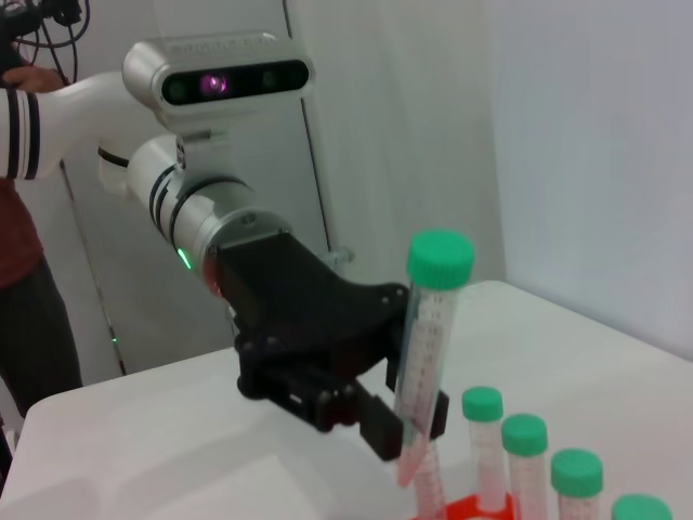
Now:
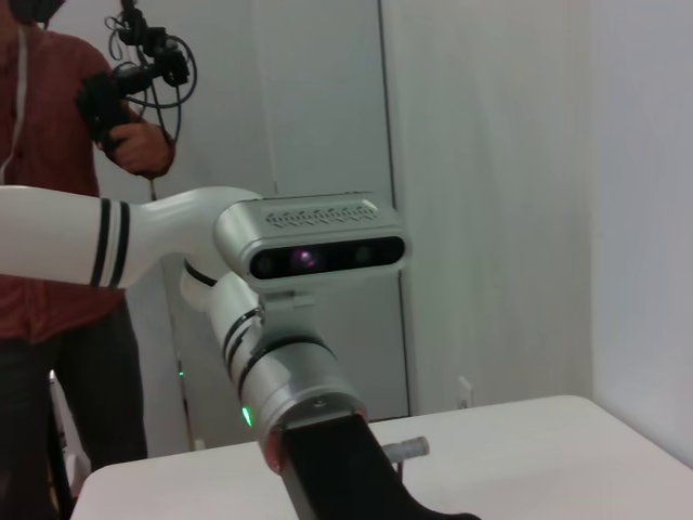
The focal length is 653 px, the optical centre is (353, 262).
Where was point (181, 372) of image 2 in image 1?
[114, 338]
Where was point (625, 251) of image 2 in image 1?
[523, 136]
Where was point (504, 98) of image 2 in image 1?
[404, 17]
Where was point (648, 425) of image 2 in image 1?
[556, 293]
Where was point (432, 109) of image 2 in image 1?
[337, 40]
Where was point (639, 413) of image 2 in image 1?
[548, 284]
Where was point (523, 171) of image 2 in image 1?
[429, 88]
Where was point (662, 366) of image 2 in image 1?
[563, 236]
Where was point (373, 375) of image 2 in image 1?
hidden
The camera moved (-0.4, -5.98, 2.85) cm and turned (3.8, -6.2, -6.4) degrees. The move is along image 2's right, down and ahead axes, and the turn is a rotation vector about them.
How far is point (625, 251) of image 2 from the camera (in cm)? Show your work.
Match in image 1: (523, 136)
Lens distortion: small
Without the rotation = (523, 136) rotated by (-3.8, 6.2, 6.4) degrees = (610, 201)
Shift in y = 201 - 251 = -50 px
Pixels from centre = 201 - 262 = -61 px
Depth = (focal length · move down - pixels from centre · move ahead) / shift = (653 · (-5.98) - (-61) · 2.85) / (-50) = (-3904.94 - (-173.85)) / (-50) = -3731.09 / (-50) = 74.6 cm
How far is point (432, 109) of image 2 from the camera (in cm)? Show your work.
Match in image 1: (337, 40)
Lens distortion: small
Without the rotation = (337, 40) rotated by (-3.8, 6.2, 6.4) degrees = (429, 90)
Shift in y = 90 - 109 = -19 px
Pixels from centre = 90 - 262 = -172 px
Depth = (focal length · move down - pixels from centre · move ahead) / shift = (653 · (-5.98) - (-172) · 2.85) / (-19) = (-3904.94 - (-490.2)) / (-19) = -3414.74 / (-19) = 179.7 cm
